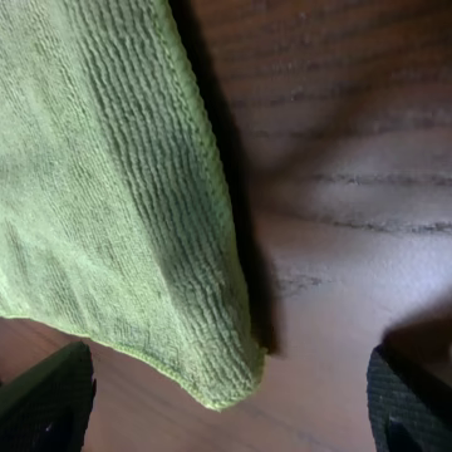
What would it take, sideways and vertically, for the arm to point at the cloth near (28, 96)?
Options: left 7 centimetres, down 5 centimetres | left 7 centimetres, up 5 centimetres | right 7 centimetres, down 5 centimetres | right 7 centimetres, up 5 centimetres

left 7 centimetres, up 5 centimetres

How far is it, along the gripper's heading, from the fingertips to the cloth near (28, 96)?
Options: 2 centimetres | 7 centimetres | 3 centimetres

7 centimetres

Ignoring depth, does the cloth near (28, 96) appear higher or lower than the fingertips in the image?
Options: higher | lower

higher

